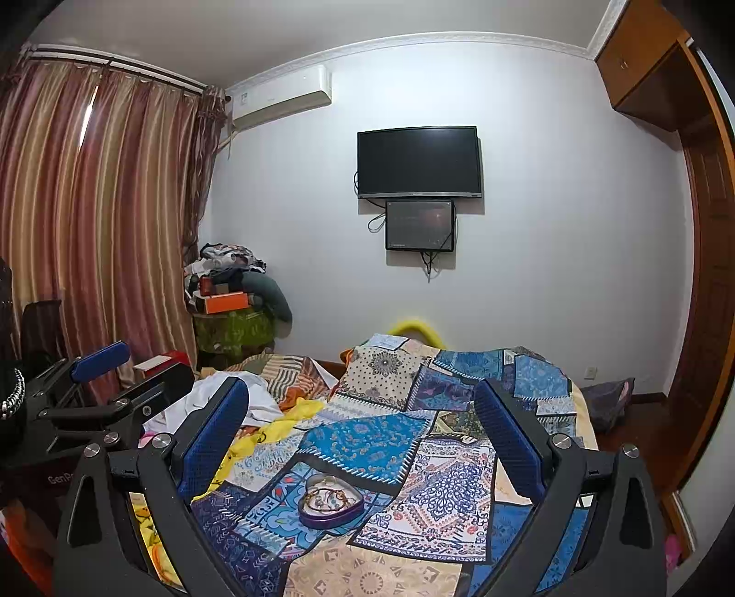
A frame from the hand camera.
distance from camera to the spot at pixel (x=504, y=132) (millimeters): 1315
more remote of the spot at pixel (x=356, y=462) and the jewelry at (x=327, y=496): spot at pixel (x=356, y=462)
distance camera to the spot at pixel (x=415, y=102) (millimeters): 1458
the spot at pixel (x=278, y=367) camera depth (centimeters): 130.1
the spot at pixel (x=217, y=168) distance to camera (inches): 81.9
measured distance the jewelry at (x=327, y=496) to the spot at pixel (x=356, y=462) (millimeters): 125
